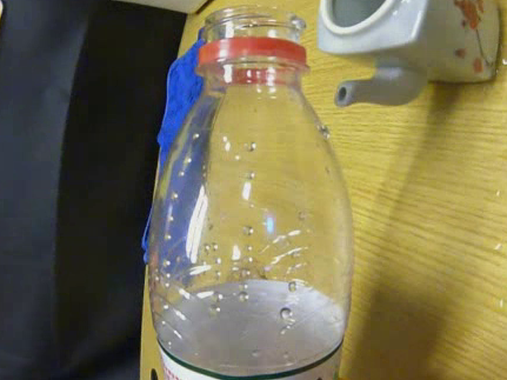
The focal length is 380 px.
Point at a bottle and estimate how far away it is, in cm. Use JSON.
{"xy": [249, 231], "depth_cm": 8.8}
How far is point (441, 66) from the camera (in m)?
0.113
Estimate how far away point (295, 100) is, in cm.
9.4
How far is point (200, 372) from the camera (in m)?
0.094
